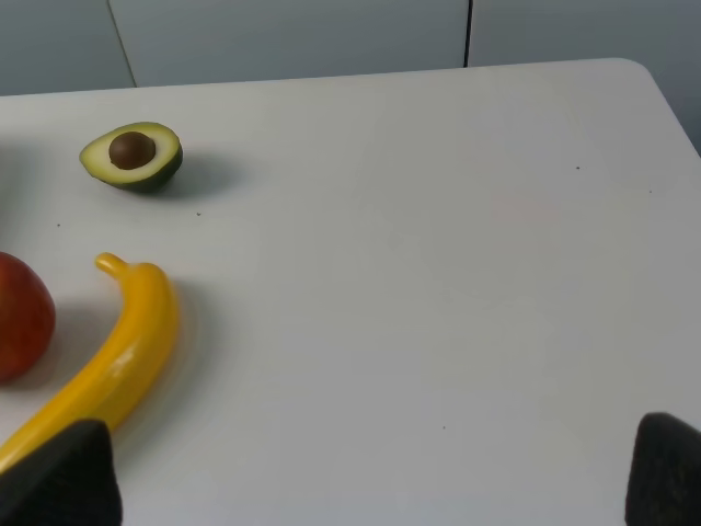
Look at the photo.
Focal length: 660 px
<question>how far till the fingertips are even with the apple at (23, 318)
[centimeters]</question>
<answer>It's 27.1 cm.</answer>
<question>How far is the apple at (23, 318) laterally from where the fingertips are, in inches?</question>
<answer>For the apple at (23, 318): 8.1 in left.</answer>
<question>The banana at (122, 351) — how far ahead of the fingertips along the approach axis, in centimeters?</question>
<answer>About 26.2 cm.</answer>
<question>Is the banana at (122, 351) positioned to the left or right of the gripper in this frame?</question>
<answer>Looks like left.</answer>
